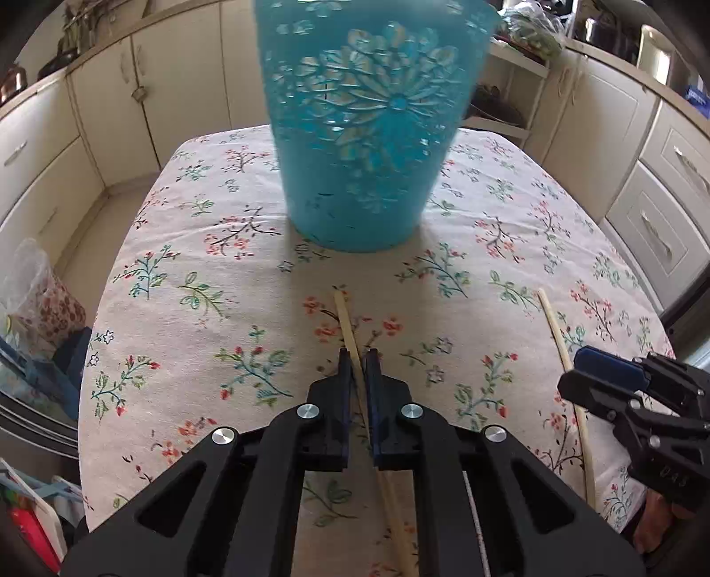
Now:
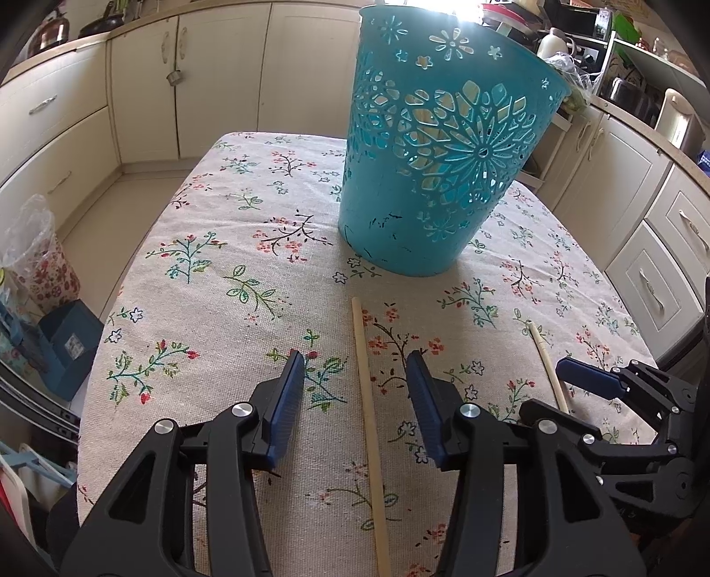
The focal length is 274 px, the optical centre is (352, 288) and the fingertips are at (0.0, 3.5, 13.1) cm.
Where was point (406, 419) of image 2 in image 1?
[356, 410]
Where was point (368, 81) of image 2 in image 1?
[265, 64]
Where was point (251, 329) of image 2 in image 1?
[201, 333]
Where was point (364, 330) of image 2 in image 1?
[311, 318]
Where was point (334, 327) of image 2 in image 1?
[279, 320]
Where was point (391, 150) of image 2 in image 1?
[300, 127]
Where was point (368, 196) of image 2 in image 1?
[296, 179]
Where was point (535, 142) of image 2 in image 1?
[470, 80]
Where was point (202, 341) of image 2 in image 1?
[161, 352]
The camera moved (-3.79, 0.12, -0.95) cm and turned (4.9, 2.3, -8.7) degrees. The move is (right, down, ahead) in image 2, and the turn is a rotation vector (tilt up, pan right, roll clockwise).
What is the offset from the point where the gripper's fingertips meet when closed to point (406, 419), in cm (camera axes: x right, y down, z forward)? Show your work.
Same point in image 1: (356, 410)
Lens distortion: small
With the camera's turn undone = (356, 410) rotated by (-4.9, -2.3, 8.7) degrees = (324, 438)
Disparity in x = 324 - 406 = -82 px
Pixels from centre = 324 - 352 = -28 px
Depth = (focal length * move right - pixels from centre * move ahead) / disparity = (274 * (-3.79) - (-28) * (-0.95)) / (-82) = (-1038.46 - 26.6) / (-82) = -1065.06 / (-82) = 13.0 cm
Right of the camera ~ 2.8 cm
Down from the camera ~ 6.9 cm
From the fingertips = (right, down, depth) - fingertips = (2.8, 6.9, 13.0) - (0.0, 3.5, 13.1) = (2.8, 3.4, -0.1) cm
Would closing now pinch that exact spot? no
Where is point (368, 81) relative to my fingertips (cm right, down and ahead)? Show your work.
Same point in image 1: (265, 64)
Lens distortion: too large to triangulate
Depth by eye ~ 11.3 cm
Right of the camera ~ 0.8 cm
Down from the camera ~ -10.8 cm
From the fingertips = (right, down, depth) - fingertips = (0.8, -10.8, 11.3) - (0.0, 3.5, 13.1) = (0.8, -14.3, -1.8) cm
Would closing now pinch that exact spot? no
